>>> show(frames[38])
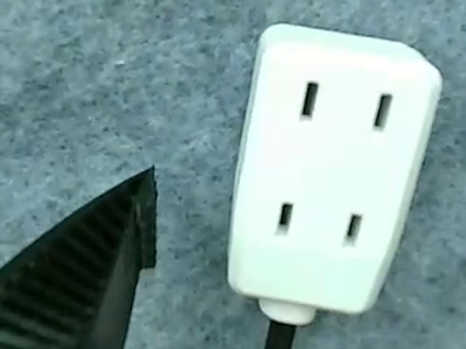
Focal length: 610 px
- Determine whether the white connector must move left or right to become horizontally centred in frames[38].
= left
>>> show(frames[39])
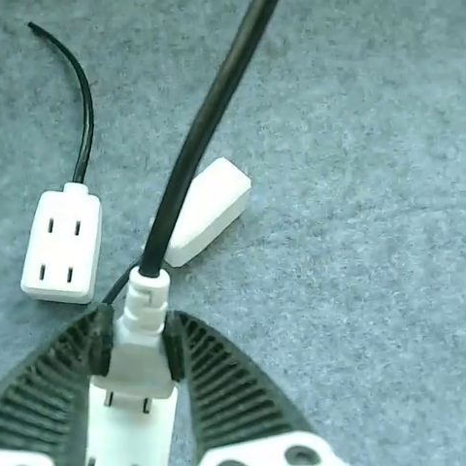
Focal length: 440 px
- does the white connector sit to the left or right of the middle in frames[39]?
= left
